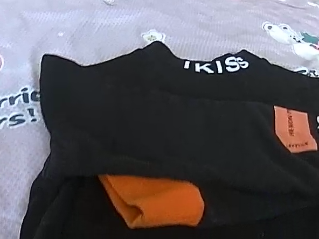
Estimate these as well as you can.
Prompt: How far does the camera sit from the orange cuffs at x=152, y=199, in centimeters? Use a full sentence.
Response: The distance from the camera to the orange cuffs at x=152, y=199 is 22.5 cm.

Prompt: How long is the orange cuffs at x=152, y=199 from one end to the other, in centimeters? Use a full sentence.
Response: The estimate for the length of the orange cuffs at x=152, y=199 is 6.6 cm.

